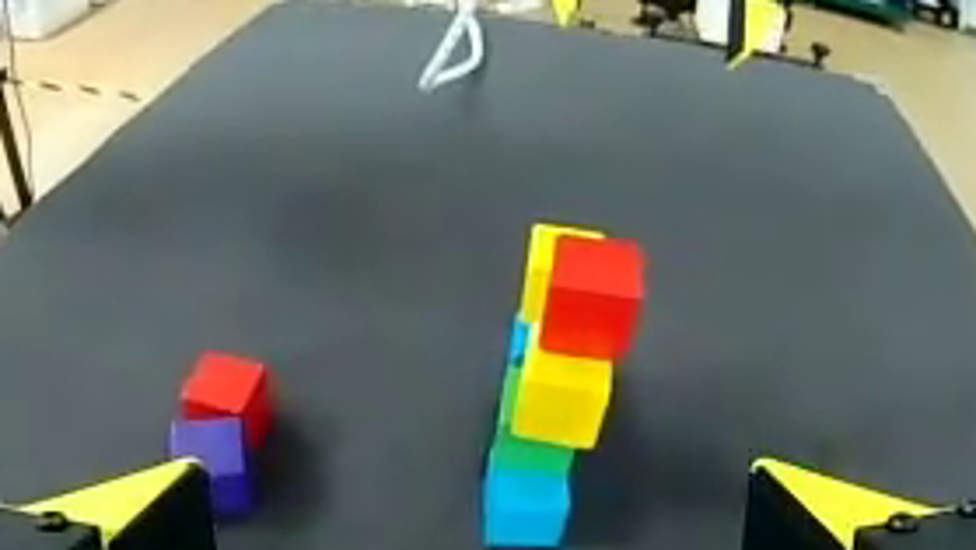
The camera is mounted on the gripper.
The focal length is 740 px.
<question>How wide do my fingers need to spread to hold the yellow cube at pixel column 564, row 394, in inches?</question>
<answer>1.2</answer>
